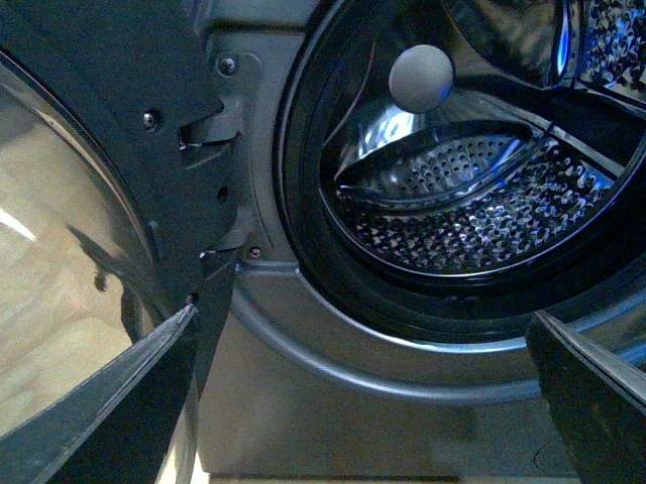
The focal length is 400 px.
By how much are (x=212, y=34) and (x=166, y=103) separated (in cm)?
7.0

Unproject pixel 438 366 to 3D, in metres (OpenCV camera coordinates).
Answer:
(0.126, 0.129, 0.437)

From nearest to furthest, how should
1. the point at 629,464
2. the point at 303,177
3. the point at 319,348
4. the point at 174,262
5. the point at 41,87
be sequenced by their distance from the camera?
1. the point at 629,464
2. the point at 41,87
3. the point at 174,262
4. the point at 303,177
5. the point at 319,348

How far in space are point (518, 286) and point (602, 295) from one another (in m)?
0.09

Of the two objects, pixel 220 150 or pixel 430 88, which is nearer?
pixel 220 150

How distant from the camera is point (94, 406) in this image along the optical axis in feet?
0.21

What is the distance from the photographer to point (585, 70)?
63.9 cm

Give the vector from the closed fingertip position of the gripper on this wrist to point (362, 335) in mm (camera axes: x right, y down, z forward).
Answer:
(30, 70, 305)

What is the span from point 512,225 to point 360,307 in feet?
0.97

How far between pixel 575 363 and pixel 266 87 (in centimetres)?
24.8

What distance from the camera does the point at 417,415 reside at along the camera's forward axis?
0.47m

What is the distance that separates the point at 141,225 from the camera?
0.21 metres

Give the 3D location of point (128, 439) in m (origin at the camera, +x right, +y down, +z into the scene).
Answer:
(-0.034, 0.034, 0.071)

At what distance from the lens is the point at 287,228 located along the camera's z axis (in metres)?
0.34

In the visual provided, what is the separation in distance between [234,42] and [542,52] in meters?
0.65

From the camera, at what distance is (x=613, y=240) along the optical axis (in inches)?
17.33

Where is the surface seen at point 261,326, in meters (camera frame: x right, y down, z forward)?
(-0.058, 0.075, 0.385)

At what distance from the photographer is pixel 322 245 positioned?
0.35 metres

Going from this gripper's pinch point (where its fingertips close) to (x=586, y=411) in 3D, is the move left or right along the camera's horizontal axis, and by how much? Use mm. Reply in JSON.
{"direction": "right", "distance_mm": 42}

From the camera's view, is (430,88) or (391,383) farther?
(430,88)

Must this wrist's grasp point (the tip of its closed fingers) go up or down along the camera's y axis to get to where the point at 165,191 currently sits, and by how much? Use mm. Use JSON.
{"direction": "up", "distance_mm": 50}

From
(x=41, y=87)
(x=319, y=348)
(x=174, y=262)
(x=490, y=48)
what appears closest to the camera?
(x=41, y=87)

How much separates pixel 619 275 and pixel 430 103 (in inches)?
17.61

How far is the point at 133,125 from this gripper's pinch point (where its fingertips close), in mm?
157

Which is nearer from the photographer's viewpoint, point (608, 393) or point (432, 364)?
point (608, 393)

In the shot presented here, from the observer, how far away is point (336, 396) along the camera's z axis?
44.6 centimetres

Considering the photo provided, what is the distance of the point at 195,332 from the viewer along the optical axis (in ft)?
0.32
